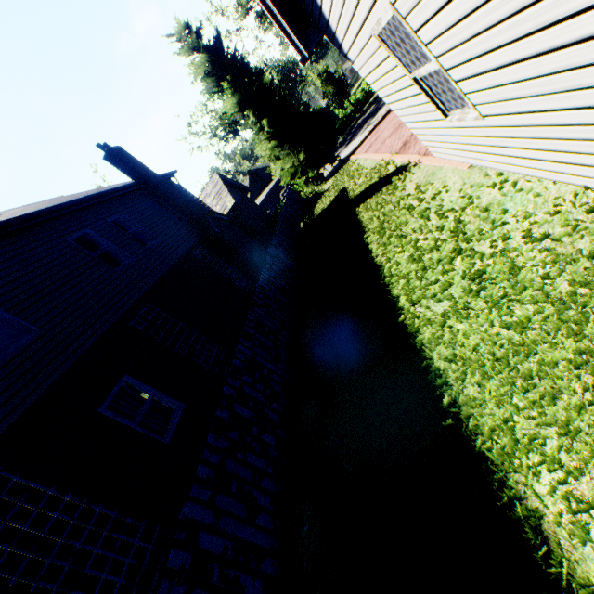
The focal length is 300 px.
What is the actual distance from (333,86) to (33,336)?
37.8 metres

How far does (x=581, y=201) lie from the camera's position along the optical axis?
9.57 ft

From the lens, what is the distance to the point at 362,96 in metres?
36.4

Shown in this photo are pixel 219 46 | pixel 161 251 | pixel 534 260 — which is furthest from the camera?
pixel 219 46

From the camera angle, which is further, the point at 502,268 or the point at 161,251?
the point at 161,251

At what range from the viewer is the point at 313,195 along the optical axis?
19625mm

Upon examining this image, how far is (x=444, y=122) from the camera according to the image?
4.40 m

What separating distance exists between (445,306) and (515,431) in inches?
60.2

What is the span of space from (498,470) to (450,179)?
15.8 ft

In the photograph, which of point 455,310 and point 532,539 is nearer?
point 532,539

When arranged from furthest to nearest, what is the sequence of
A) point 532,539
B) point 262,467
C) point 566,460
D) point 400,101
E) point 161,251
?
point 161,251 > point 400,101 > point 262,467 > point 566,460 > point 532,539

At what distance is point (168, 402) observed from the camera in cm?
716

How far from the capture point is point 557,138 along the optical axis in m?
2.67

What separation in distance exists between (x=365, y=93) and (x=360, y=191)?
34909mm

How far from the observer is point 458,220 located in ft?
13.8

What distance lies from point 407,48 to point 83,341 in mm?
8172

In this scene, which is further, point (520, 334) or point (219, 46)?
point (219, 46)

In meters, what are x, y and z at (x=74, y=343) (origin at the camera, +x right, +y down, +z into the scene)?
(-4.95, 1.04, 6.62)

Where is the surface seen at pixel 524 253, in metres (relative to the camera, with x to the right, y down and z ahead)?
(2.36, -0.45, 3.07)

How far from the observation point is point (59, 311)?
272 inches

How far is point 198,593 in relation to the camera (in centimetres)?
263

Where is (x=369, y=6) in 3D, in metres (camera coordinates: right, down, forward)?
(0.82, -3.25, 3.33)

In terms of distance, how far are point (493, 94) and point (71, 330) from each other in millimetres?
8502
